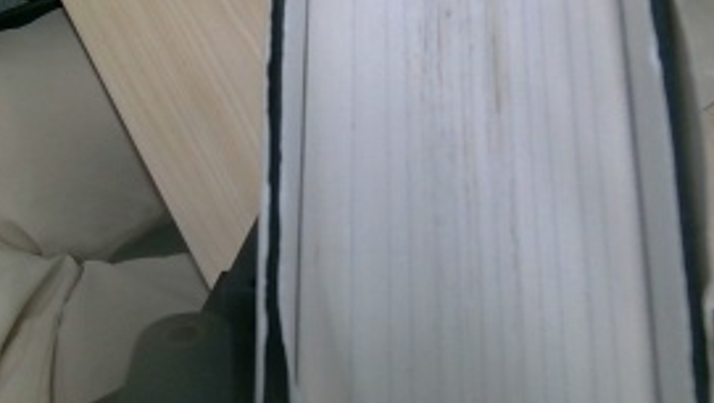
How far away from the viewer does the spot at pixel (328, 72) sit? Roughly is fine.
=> 3 inches.
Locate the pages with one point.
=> (478, 190)
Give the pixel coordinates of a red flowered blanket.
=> No red flowered blanket in view, so I can't say.
